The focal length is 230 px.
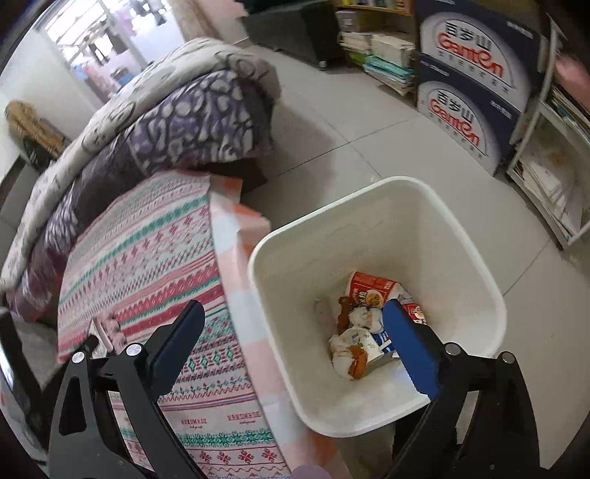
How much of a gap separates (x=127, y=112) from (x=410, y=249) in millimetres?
660

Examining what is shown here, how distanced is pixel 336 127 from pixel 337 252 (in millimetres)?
547

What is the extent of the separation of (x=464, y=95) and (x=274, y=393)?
2.467 feet

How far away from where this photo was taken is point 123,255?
1.000 ft

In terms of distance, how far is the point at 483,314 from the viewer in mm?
170

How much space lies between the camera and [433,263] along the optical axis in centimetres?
26.6

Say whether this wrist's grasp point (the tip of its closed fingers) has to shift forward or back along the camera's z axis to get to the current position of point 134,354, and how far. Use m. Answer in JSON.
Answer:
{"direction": "back", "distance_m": 0.070}

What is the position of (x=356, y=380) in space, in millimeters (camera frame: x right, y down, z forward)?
(103, 238, 325)

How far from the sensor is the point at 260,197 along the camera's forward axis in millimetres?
631

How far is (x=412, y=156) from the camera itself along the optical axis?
0.558 metres

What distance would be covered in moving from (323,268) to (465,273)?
7.85 inches

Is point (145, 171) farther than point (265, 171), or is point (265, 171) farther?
point (265, 171)

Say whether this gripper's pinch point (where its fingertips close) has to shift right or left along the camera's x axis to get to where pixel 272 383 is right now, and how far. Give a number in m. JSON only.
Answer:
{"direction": "left", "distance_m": 0.022}

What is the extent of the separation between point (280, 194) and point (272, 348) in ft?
1.575

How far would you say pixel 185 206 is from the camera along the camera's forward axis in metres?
0.313

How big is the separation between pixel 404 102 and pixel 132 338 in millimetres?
1018

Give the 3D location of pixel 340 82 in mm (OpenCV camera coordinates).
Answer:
(204, -708, 822)

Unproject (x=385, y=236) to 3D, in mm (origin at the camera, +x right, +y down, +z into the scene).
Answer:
(132, -7, 313)

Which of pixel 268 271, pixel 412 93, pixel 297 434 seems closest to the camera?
pixel 297 434

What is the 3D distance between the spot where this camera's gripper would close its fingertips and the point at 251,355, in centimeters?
10.9

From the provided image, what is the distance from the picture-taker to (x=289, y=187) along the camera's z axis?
0.619 metres

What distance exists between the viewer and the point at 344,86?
79.9cm

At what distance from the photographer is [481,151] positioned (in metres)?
0.451

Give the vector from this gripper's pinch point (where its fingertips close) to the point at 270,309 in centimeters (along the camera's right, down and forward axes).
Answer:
(-2.6, 3.3, 9.3)

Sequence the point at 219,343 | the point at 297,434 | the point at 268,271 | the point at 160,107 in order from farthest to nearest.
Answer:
the point at 160,107, the point at 268,271, the point at 219,343, the point at 297,434

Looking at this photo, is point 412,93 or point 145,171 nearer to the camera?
point 145,171

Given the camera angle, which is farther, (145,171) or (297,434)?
(145,171)
